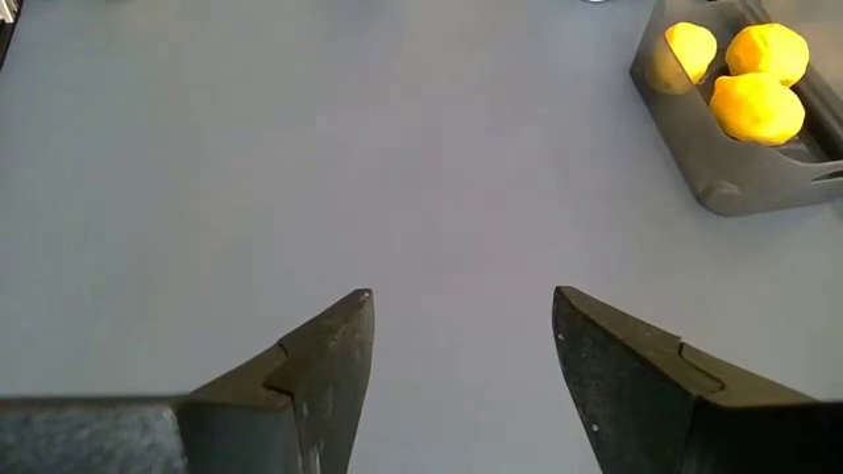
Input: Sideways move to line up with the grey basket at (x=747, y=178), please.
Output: right 22.1 cm
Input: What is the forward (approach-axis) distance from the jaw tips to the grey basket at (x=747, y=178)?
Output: around 20.2 cm
